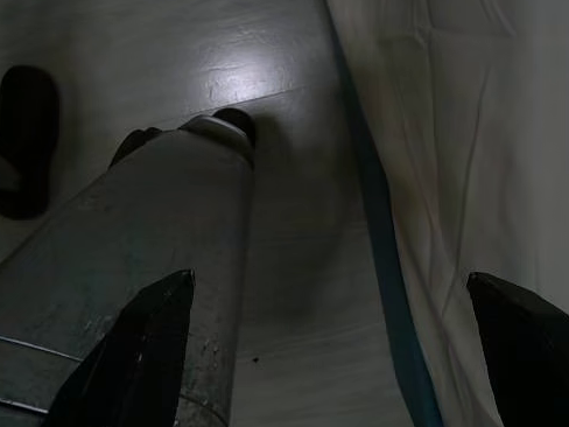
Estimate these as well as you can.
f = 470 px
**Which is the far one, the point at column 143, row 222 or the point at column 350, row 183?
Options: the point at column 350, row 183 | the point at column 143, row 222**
the point at column 350, row 183

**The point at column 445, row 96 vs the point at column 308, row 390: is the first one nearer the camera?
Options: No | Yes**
Yes

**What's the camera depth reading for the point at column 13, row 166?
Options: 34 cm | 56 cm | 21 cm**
56 cm

